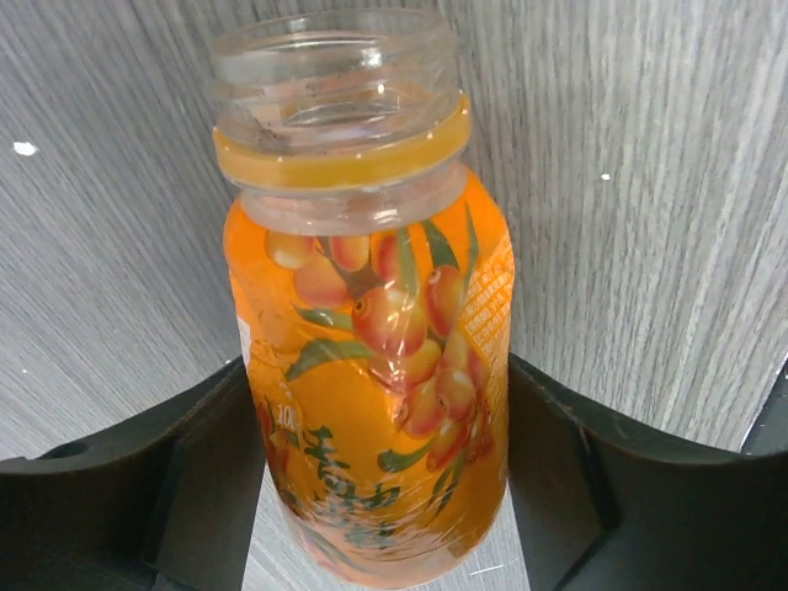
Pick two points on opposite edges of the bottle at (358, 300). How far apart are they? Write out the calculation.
Real span ≈ 5.3 cm
Endpoints: (238, 320), (513, 275)
Span in the image = √((513 - 238)² + (320 - 275)²) = 279 px
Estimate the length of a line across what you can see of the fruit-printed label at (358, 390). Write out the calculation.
Real span ≈ 5.2 cm
Endpoints: (256, 402), (506, 373)
Span in the image = √((506 - 256)² + (402 - 373)²) = 252 px
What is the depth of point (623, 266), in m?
0.124
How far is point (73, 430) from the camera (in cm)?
19.6
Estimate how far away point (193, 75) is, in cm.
9.8
